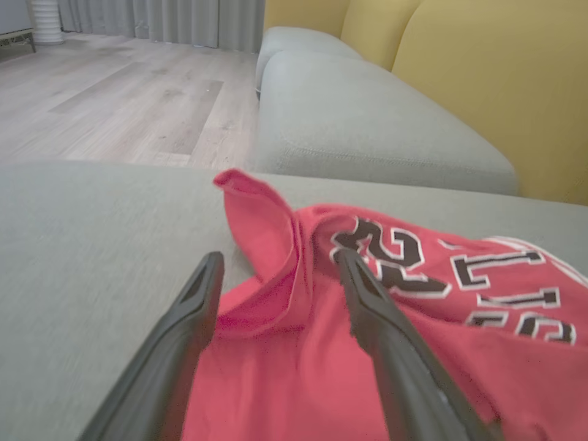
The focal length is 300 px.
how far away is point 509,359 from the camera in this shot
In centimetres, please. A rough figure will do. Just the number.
17
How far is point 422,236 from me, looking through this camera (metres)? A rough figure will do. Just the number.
0.25
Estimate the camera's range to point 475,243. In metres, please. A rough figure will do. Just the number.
0.24
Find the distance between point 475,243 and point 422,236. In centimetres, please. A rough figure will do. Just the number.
4
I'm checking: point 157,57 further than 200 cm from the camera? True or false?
true
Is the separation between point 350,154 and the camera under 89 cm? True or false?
true
